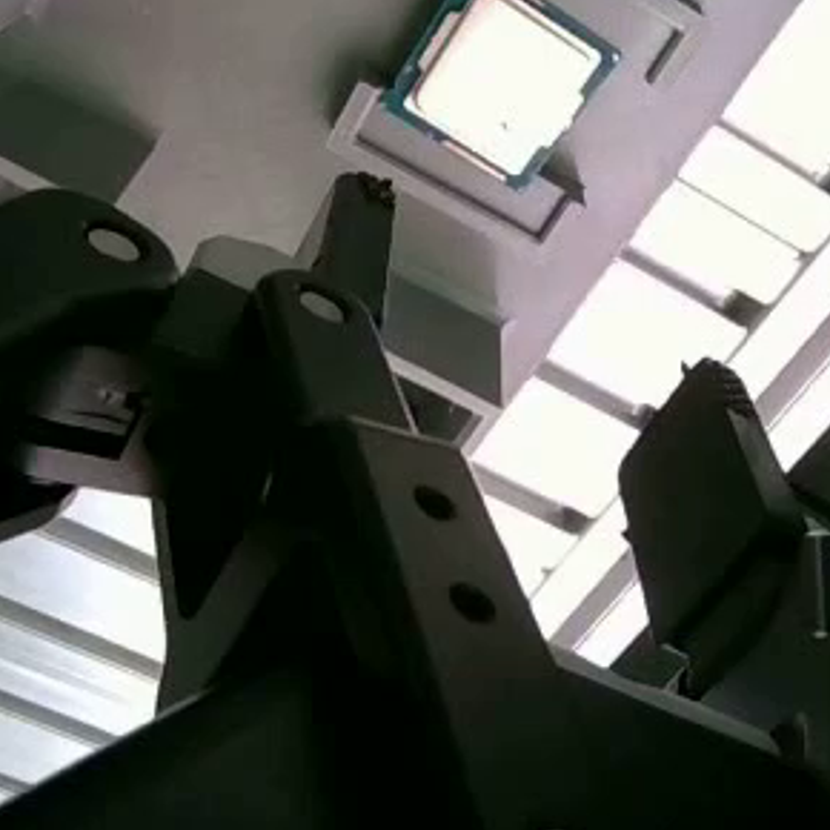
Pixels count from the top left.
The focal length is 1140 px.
How much jaw opening does the cpu seen at x=508, y=72 require?
[1] 0.074 m
[2] 0.036 m
-> [2]
